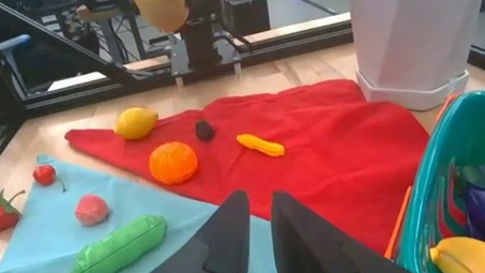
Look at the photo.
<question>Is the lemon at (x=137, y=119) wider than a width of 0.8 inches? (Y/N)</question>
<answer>Y</answer>
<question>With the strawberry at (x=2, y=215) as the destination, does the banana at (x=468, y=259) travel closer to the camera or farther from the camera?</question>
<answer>Farther</answer>
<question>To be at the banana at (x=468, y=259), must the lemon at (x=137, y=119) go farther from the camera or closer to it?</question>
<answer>Closer</answer>
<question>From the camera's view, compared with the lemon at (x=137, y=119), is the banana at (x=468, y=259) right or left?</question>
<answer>Right</answer>
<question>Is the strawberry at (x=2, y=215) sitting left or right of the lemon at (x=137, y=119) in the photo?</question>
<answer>Left</answer>
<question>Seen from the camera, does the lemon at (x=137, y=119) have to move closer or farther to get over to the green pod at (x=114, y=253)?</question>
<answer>Closer</answer>
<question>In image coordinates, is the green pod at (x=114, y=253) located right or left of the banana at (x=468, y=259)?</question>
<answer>Left</answer>
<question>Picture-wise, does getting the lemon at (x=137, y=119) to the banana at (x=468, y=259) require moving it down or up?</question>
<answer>Down</answer>
